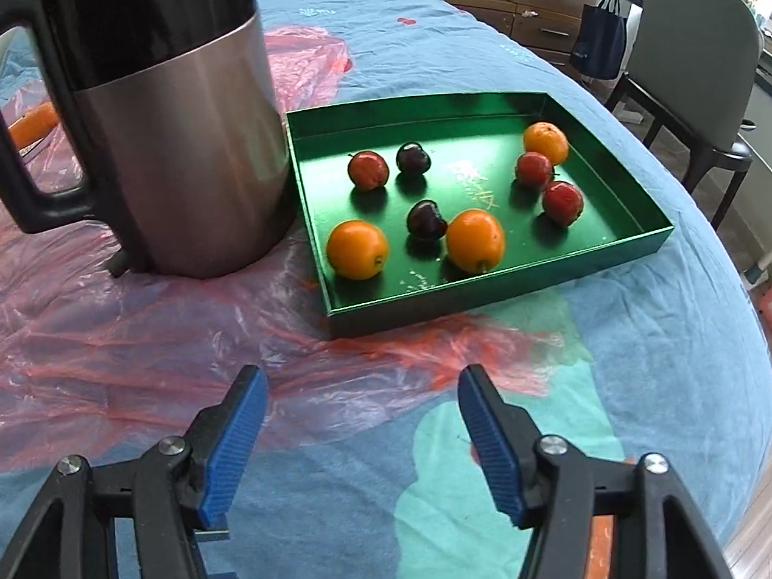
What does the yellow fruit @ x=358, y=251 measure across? 0.038 m
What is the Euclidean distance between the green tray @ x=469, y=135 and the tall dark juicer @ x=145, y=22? 0.310 m
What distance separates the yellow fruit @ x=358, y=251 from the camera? 0.226 m
